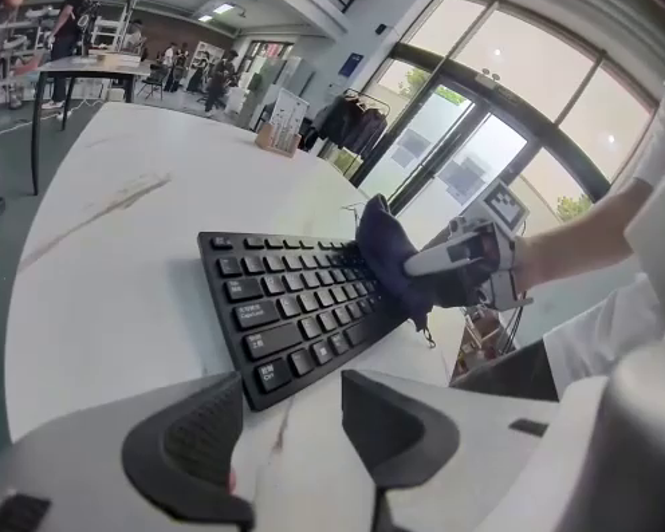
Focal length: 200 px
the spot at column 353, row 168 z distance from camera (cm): 323.0
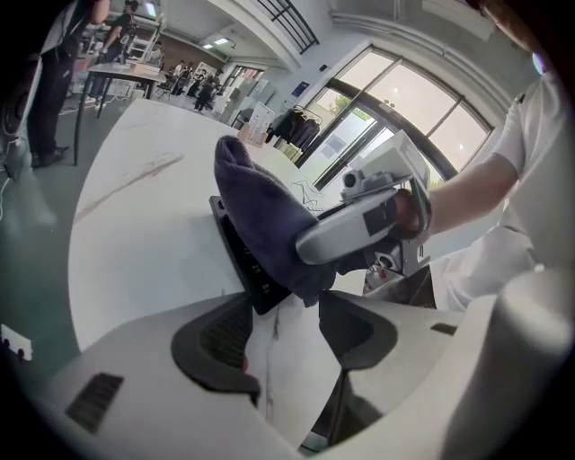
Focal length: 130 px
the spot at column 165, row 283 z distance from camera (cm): 7.5
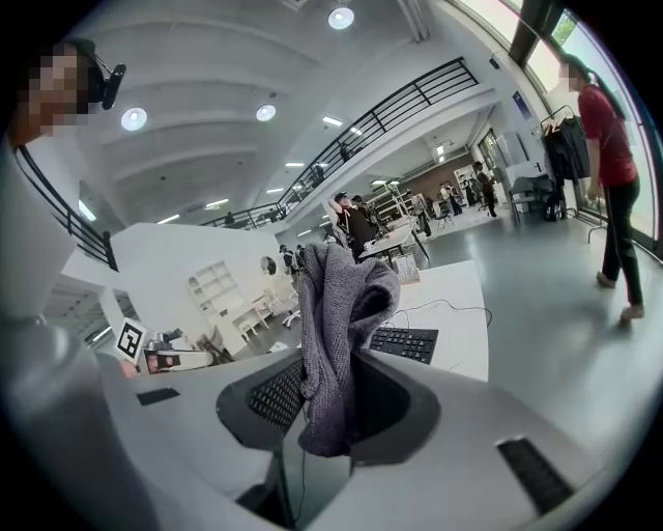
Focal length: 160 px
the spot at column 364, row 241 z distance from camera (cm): 221.5
